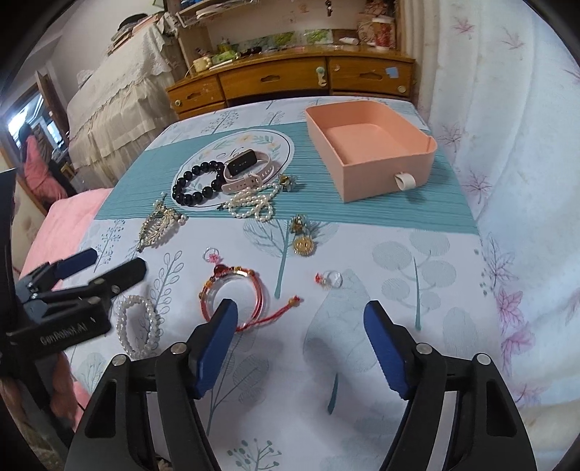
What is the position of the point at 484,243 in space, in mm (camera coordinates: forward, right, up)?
(293, 329, 11)

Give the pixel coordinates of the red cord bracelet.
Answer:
(234, 295)

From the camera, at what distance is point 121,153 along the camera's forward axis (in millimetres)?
1050

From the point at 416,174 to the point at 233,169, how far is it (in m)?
0.232

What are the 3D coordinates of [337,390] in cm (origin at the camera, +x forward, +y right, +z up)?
(13.7, 2.8, -10.3)

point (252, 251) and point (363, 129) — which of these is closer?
point (252, 251)

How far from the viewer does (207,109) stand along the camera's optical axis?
90.2cm

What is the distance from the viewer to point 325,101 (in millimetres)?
407

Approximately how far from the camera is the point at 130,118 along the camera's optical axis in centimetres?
83.6

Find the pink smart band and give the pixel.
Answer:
[247, 170]

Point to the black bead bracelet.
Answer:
[198,185]

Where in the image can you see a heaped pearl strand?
(252, 205)

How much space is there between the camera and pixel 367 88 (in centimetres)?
70.1

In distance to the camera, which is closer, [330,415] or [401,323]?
[330,415]

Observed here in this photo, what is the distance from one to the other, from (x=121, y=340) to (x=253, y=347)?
0.544 ft

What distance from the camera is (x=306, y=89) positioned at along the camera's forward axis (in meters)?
0.765

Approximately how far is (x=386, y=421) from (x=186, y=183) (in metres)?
0.381

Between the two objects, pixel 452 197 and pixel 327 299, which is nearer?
pixel 327 299

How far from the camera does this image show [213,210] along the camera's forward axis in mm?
256

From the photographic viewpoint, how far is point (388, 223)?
209mm

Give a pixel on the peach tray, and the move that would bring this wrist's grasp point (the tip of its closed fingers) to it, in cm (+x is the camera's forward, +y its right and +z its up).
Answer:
(384,174), offset (7.8, 8.7, 11.3)

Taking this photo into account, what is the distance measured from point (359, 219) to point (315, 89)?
0.839 meters
